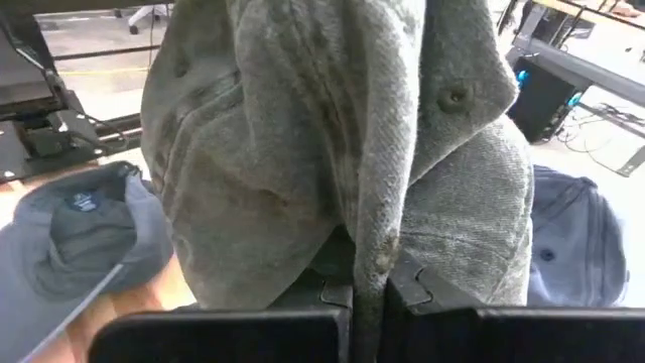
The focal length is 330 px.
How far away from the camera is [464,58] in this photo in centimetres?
8.4

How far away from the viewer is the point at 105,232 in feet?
1.364

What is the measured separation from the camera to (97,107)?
612 mm

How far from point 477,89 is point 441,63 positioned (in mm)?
12

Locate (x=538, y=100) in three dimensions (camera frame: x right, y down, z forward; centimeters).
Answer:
(149.1, -57.7, 229.3)

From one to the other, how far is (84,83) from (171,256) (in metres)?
2.310

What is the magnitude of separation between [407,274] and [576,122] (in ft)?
10.814

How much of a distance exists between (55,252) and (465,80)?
1.590 ft

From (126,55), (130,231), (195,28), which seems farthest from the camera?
(126,55)

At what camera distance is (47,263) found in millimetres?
380

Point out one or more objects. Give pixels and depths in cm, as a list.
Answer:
- top button (455, 98): 8.8 cm

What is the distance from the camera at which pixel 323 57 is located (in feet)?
0.263

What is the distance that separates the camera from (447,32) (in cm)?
8.4

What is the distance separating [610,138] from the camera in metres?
2.573

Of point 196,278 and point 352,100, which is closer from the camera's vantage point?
point 352,100

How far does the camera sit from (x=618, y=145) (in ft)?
8.287

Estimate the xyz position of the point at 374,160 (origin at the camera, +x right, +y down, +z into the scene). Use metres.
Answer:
(0.010, -0.005, 0.072)

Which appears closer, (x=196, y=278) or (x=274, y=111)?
(x=274, y=111)
